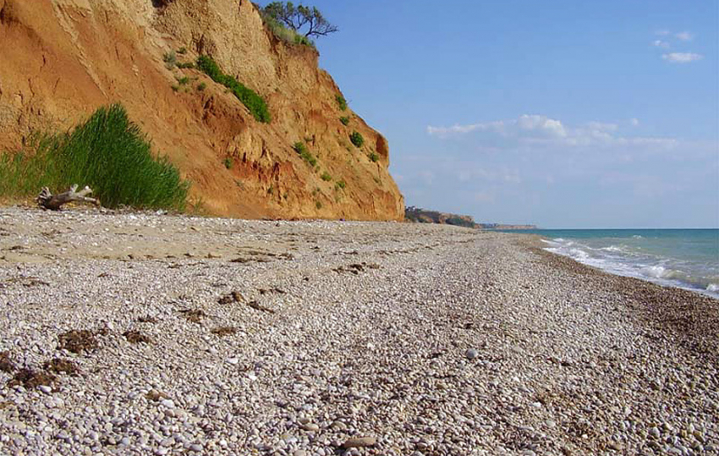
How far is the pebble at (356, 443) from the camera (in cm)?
317.0
